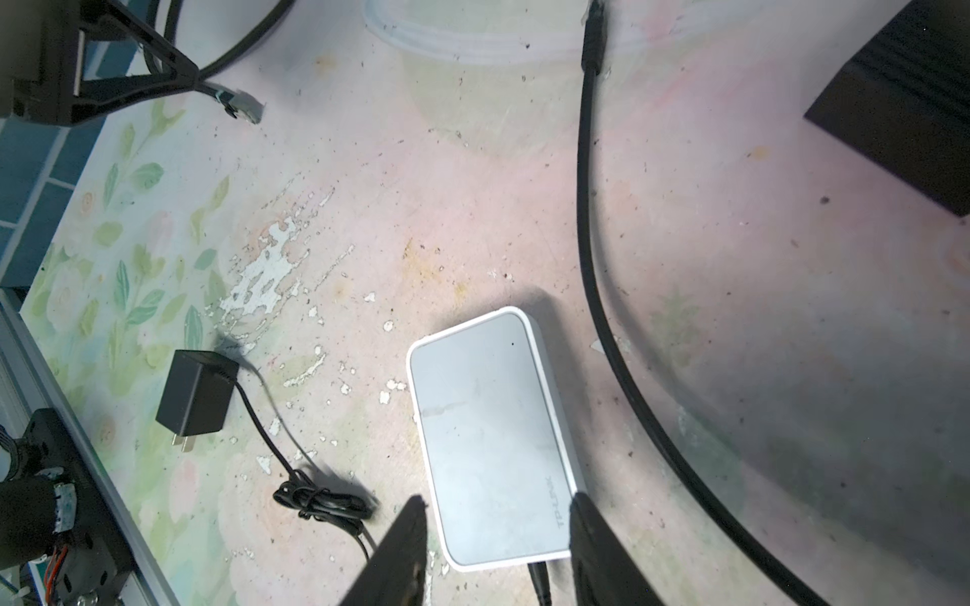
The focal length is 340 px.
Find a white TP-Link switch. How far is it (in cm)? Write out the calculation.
Location: (488, 430)
Edge pixels: (424, 457), (567, 426)
Size in pixels = √((567 - 424)² + (457 - 426)²) = 146 px
Real size ≈ 7.1 cm
Depth = focal length × real size / size in pixels = 340 × 7.1 / 146 = 16.5 cm
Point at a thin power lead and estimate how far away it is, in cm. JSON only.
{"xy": [539, 577], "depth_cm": 15.3}
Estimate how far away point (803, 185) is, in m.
0.148
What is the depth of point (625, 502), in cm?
15.7
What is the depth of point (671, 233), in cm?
16.4
